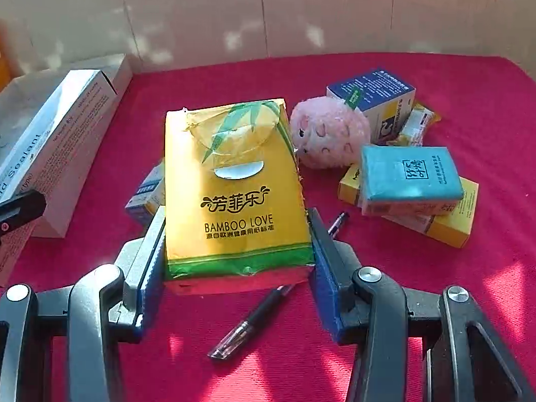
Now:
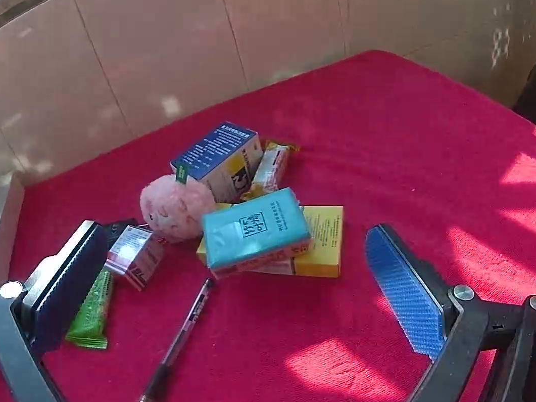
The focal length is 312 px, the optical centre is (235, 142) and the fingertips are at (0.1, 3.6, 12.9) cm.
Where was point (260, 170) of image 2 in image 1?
[408, 125]
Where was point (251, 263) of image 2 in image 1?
[404, 207]
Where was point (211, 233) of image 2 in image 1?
[372, 165]
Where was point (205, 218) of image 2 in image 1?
[366, 149]
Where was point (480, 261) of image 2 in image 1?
out of view
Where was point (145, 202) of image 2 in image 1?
[299, 116]
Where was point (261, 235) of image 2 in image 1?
[423, 182]
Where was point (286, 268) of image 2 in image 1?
[421, 224]
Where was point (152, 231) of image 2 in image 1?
[296, 149]
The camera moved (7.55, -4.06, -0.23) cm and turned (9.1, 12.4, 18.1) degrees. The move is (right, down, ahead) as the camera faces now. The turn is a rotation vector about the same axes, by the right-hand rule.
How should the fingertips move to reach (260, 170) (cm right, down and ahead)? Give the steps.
Same point in image 1: (408, 125)
Lens distortion: too large to triangulate
Depth by eye ~ 30.1 cm
Right of the camera = (x - centre x) * depth / focal length = (260 - 235) * 30.1 / 312 = 2.4 cm
Down from the camera = (y - centre y) * depth / focal length = (170 - 142) * 30.1 / 312 = 2.7 cm
From the fingertips = (right, down, depth) - fingertips = (2.4, 2.7, 30.1) - (0.1, 3.6, 12.9) = (2.3, -0.9, 17.2) cm
Between the fingers? no
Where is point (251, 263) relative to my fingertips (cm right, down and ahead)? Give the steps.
Same point in image 1: (404, 207)
Lens distortion: too large to triangulate
Depth by eye ~ 20.5 cm
Right of the camera ~ 1.1 cm
Down from the camera ~ 8.4 cm
From the fingertips = (right, down, depth) - fingertips = (1.1, 8.4, 20.5) - (0.1, 3.6, 12.9) = (1.0, 4.8, 7.6) cm
Between the fingers? no
